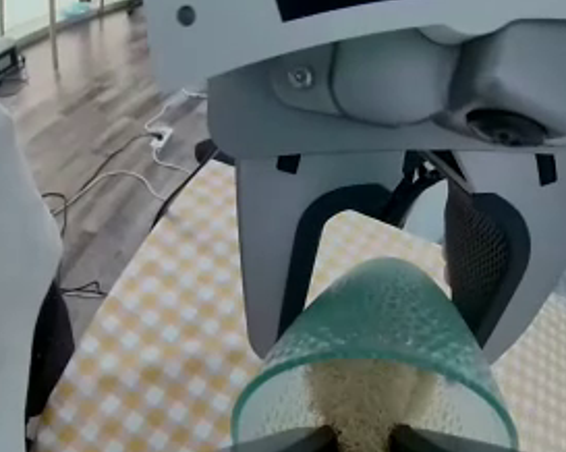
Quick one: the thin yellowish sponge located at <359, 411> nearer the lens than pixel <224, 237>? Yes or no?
yes
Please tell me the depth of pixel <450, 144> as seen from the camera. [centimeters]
9.3 centimeters
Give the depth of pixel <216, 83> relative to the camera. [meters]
0.105 meters
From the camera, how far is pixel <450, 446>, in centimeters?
5.4 centimeters
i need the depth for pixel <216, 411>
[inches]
7.6 inches
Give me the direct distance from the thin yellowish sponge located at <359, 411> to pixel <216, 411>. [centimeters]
15.5 centimeters
